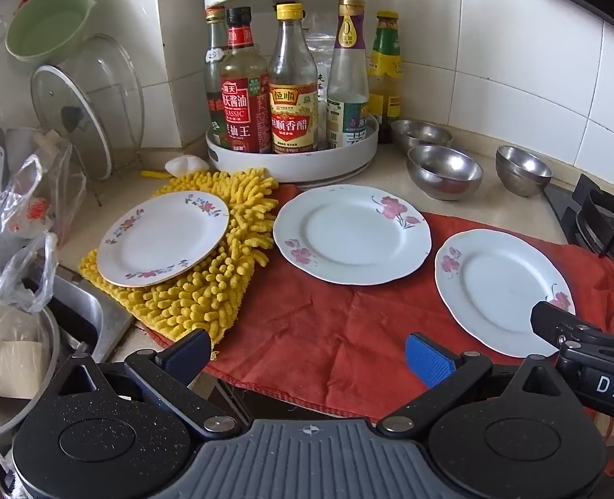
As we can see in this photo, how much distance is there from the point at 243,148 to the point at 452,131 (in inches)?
16.89

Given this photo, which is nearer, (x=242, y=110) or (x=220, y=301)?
(x=220, y=301)

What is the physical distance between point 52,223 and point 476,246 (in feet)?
1.977

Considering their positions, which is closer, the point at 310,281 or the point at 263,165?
the point at 310,281

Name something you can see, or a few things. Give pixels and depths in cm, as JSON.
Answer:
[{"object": "small plate", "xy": [163, 238], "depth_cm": 33.7}, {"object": "yellow chenille cloth", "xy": [214, 290], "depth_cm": 26.1}, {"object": "white turntable rack", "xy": [291, 161], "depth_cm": 39.7}, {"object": "red cloth", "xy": [332, 335], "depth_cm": 24.9}, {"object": "sink", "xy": [68, 315], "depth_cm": 28.1}]

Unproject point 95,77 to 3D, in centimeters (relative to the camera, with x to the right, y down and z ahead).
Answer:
(-35.2, -29.3, 35.3)

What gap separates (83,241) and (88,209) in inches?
4.07

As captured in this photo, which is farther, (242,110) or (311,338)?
(242,110)

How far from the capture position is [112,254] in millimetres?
311

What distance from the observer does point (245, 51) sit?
1.058 feet

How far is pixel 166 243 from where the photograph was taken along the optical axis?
33.1 centimetres

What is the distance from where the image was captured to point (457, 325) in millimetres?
248

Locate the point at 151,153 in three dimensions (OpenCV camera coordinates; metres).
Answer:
(-0.291, -0.184, 0.499)

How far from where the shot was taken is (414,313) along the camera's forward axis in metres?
0.263

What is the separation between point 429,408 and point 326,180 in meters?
0.400

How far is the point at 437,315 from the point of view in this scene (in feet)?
0.847

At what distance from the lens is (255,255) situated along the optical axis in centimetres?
30.8

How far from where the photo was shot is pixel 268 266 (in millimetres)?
313
